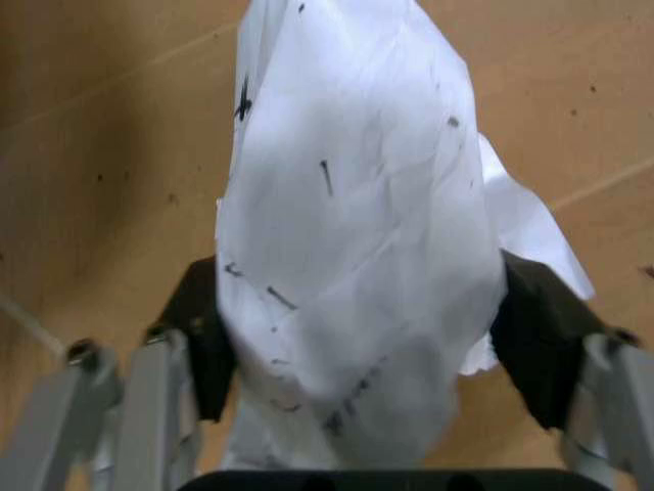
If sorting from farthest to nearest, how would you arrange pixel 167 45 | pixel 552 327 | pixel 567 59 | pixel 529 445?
pixel 167 45
pixel 567 59
pixel 529 445
pixel 552 327

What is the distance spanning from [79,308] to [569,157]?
24.8 centimetres

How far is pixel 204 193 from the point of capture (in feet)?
0.582

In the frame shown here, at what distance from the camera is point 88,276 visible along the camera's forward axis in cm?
17.4

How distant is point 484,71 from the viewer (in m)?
0.173

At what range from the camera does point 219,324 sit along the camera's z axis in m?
0.096

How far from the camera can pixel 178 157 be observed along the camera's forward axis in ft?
0.612

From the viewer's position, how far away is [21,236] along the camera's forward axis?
18.8 cm

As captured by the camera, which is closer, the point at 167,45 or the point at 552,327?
the point at 552,327

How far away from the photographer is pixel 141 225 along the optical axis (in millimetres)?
178

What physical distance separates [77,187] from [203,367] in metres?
0.158

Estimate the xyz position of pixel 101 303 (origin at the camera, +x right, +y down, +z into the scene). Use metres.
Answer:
(-0.113, 0.020, 0.169)

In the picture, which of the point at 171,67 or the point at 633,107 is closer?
the point at 633,107

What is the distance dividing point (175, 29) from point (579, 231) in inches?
9.53

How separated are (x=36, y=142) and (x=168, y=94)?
0.087 metres

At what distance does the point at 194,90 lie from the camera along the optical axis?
19.8cm

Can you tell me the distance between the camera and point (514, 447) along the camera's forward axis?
128 mm

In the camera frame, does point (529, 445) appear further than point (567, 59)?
No

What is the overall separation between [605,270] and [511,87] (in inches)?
3.07

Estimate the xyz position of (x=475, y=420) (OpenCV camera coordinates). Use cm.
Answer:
(6.2, 5.1, 13.3)

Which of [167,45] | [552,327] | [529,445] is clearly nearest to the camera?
[552,327]

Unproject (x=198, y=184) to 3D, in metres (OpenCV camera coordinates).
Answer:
(-0.067, -0.027, 0.180)

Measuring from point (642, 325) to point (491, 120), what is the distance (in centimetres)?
9.0
